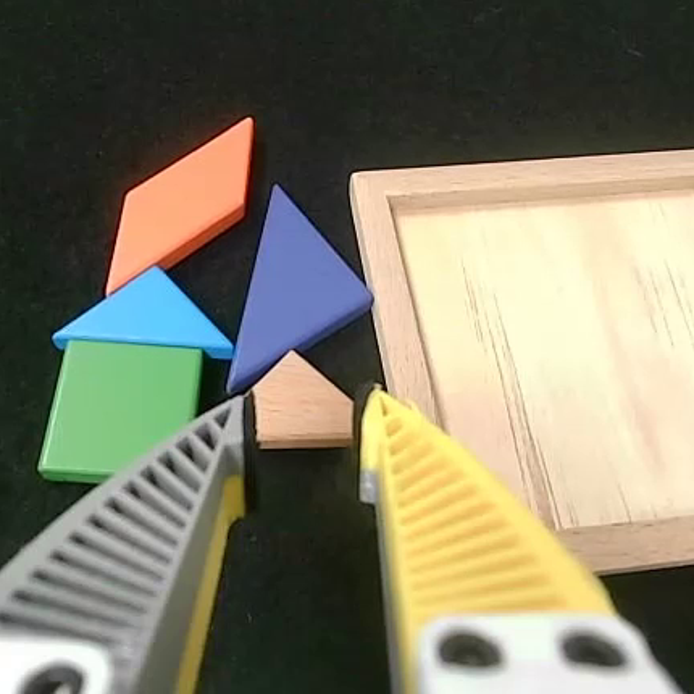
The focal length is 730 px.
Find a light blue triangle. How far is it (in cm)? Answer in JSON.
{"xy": [146, 320], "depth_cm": 18.9}
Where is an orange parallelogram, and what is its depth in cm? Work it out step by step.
Pixel: (181, 199)
Edges: (158, 171), (203, 244)
Size in the image = sqrt((203 - 158)^2 + (244 - 171)^2) = 86 px
Actual size: about 2.6 cm
Distance from the camera = focal length * actual size / size in the image = 730 * 2.6 / 86 = 22.1 cm
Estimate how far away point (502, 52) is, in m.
0.250
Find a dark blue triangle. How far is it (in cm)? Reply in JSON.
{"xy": [291, 286], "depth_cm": 20.1}
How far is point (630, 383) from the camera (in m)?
0.194
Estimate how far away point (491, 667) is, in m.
0.073
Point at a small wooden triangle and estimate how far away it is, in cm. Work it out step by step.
Pixel: (297, 401)
Edges: (302, 359), (302, 447)
Size in the image = 447 - 359 = 88 px
Actual size: about 2.3 cm
Distance from the camera = focal length * actual size / size in the image = 730 * 2.3 / 88 = 19.1 cm
